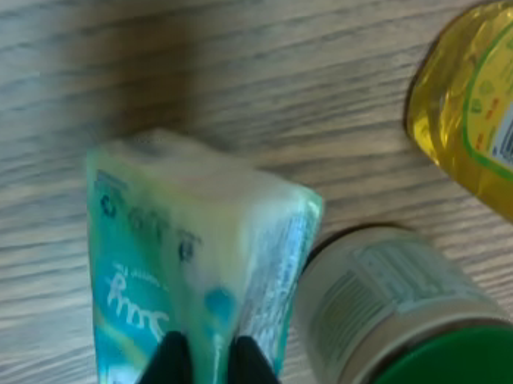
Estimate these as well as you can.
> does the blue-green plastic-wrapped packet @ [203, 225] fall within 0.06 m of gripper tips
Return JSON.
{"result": true}
